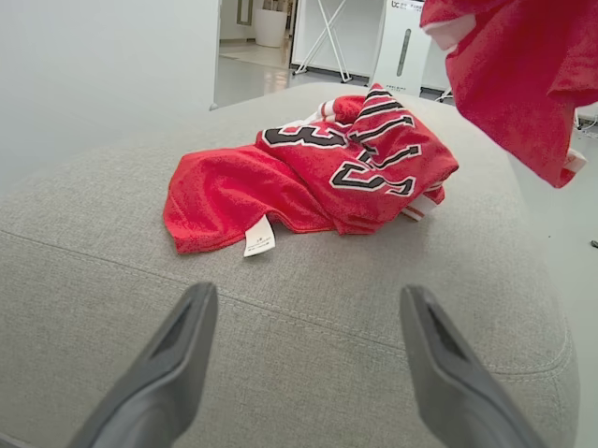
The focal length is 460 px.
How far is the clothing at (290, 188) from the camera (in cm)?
35.7
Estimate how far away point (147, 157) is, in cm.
44.9
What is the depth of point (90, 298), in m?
0.332
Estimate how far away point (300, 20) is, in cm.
342.1
